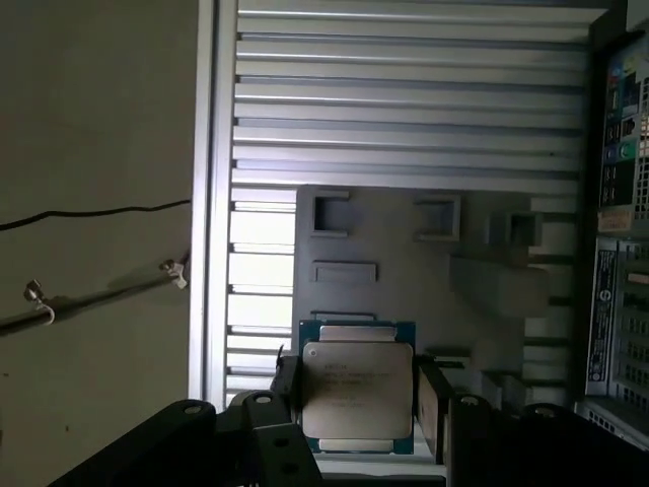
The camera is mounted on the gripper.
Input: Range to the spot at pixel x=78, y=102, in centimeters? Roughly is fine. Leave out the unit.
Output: 120
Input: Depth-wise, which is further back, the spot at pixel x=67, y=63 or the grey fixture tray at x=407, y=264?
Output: spot at pixel x=67, y=63
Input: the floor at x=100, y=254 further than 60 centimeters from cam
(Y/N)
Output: Y
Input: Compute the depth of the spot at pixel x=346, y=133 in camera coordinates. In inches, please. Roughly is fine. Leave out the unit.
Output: 15
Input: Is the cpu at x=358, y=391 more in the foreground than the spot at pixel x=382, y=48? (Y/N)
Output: Y
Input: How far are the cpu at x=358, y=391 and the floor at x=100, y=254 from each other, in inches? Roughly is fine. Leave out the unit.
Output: 50
